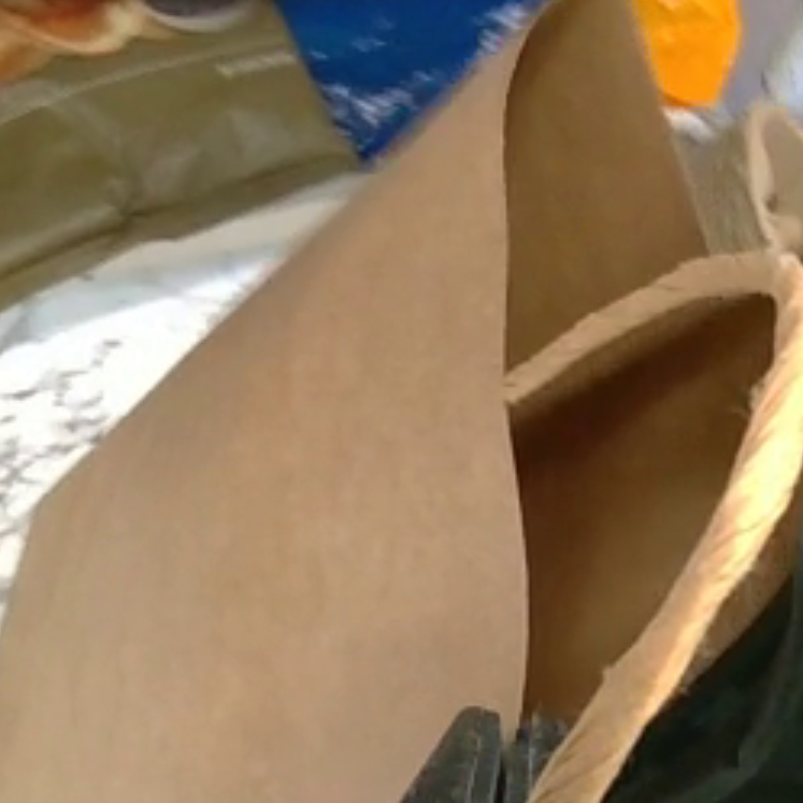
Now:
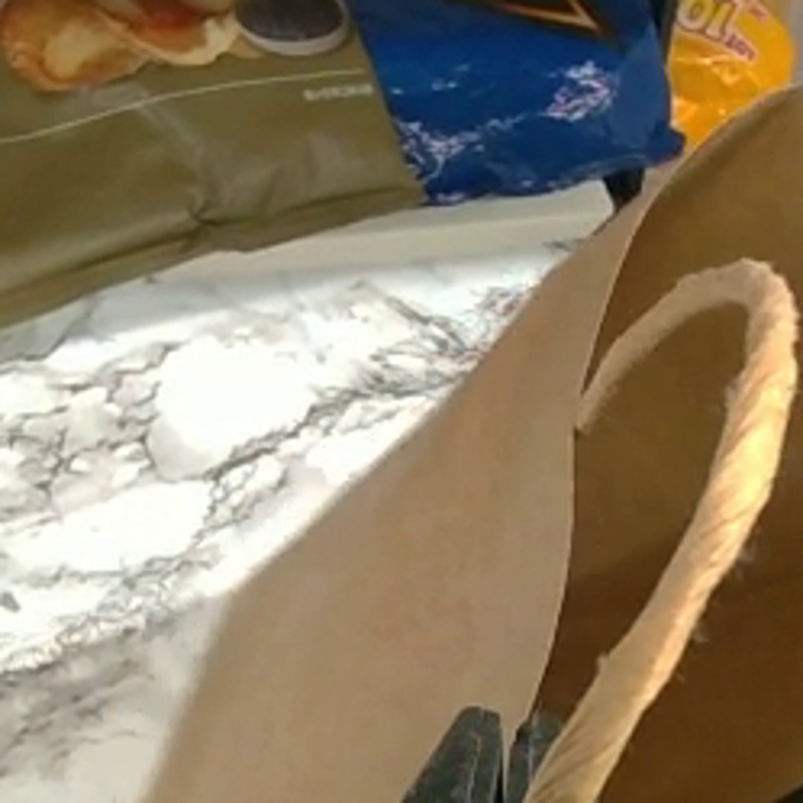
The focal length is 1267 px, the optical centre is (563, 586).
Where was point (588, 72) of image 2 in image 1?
[516, 14]
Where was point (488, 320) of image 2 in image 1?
hidden
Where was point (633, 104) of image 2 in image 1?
hidden
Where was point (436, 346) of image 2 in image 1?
hidden
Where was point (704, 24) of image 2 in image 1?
out of view
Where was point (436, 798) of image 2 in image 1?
on the gripper
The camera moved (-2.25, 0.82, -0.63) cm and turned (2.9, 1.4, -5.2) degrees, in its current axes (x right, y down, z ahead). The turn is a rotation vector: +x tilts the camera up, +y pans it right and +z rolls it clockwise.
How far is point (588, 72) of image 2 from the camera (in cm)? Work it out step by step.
In image 1: (516, 14)
Lens distortion: small
With the camera's turn undone = (516, 14) rotated by (-2.9, -1.4, 5.2) degrees = (534, 86)
Shift in x = 534 − 588 = -54 px
Pixels from centre = 534 − 563 = -29 px
Depth = (focal length × move right − pixels from centre × move ahead) ÷ shift = (1267 × (-2.25) − (-29) × (-0.63)) ÷ (-54) = (-2850.75 − 18.27) ÷ (-54) = -2869.02 ÷ (-54) = 53.1 cm
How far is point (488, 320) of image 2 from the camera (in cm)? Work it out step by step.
In image 1: hidden, so can't triangulate
Depth by eye ≈ 58.4 cm
